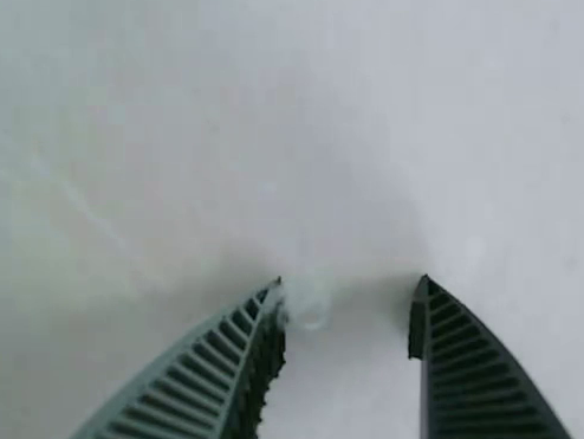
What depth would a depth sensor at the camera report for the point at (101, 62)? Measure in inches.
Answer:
5.8 inches.
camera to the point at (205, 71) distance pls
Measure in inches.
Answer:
5.8 inches.
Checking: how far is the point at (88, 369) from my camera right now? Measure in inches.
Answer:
6.2 inches.
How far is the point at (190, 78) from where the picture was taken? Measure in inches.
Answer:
5.8 inches.
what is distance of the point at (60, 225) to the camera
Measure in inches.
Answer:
6.0 inches.
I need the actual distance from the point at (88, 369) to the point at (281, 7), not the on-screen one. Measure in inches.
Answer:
4.6 inches.
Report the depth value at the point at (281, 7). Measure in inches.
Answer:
5.7 inches.
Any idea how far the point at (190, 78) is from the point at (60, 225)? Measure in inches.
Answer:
2.2 inches.
